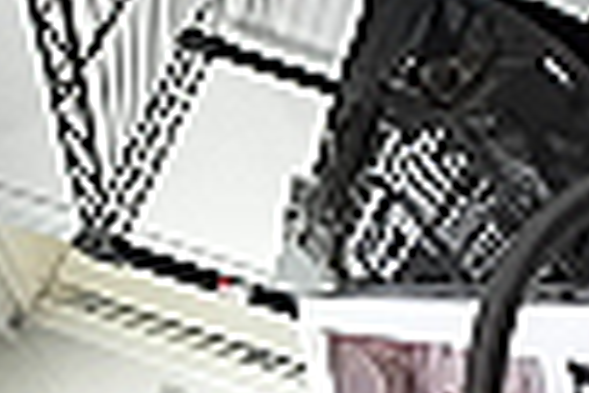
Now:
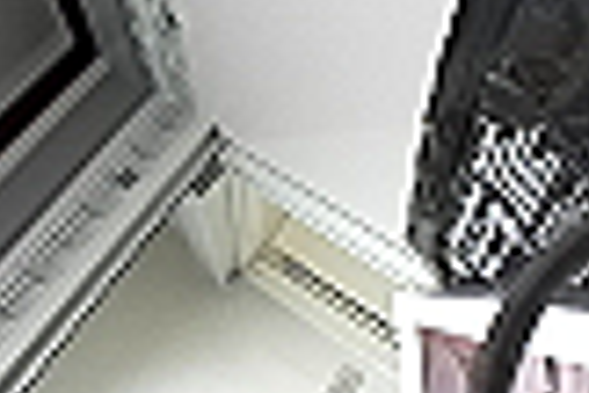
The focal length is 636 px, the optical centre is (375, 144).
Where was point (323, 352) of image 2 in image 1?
[149, 379]
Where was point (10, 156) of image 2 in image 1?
out of view
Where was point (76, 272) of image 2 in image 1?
out of view
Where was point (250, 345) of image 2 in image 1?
out of view
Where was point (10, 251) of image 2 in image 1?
out of view
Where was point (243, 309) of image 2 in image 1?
[41, 357]
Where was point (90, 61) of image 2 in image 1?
out of view
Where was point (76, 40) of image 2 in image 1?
out of view
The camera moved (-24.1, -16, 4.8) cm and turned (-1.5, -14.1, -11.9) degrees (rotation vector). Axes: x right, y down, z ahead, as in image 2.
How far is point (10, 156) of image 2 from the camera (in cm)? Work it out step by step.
Same point in image 1: out of view, so can't triangulate
Depth ≈ 149.4 cm
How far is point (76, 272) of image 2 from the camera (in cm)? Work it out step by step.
Same point in image 1: out of view, so can't triangulate
Depth ≈ 142.1 cm
